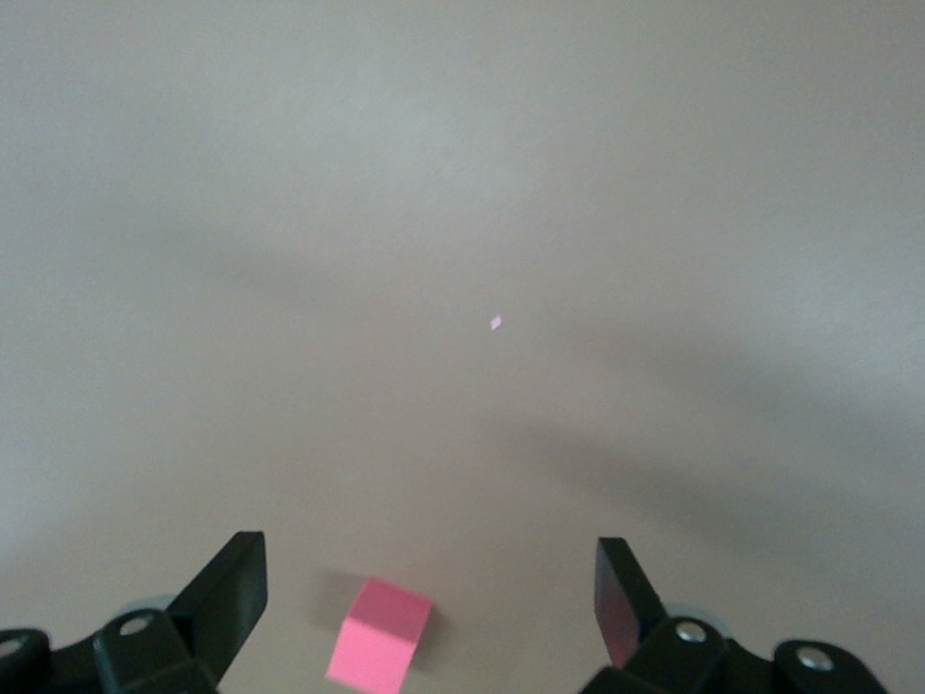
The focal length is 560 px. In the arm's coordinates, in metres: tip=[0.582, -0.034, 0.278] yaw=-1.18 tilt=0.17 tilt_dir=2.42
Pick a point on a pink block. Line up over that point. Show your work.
Pink block: at (386, 618)
Going straight down, the gripper lands at: (509, 373)
Error right in the image ≈ -0.099 m
Error up in the image ≈ -0.197 m
Image right, in the arm's axes = (cos(yaw), sin(yaw)) = (cos(-1.18), sin(-1.18)) = (0.381, -0.925)
Image up, in the arm's axes = (-sin(yaw), cos(yaw)) = (0.925, 0.381)
Move = error right × image right + error up × image up = -0.099 × (0.381, -0.925) + (-0.197) × (0.925, 0.381) = (-0.220, 0.017) m
Target = tip + move = (0.582, -0.034) + (-0.220, 0.017) = (0.362, -0.017) m
Distance to move = √((-0.220)² + 0.017²) = 0.221 m
Already lined up (within 0.02 m)? 0.221 ≥ 0.02, so no
